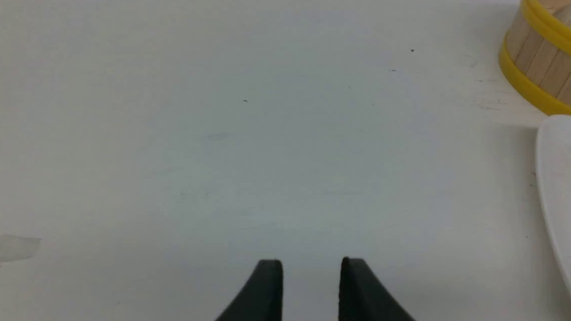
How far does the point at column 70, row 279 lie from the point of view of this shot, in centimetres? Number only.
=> 22.8
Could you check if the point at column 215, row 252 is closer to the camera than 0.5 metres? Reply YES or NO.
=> YES
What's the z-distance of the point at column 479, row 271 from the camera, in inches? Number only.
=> 9.9
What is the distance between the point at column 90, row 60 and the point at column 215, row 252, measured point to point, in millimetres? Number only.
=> 220
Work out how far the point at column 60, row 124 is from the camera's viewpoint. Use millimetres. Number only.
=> 315
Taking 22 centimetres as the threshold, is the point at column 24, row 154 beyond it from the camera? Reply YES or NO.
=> YES
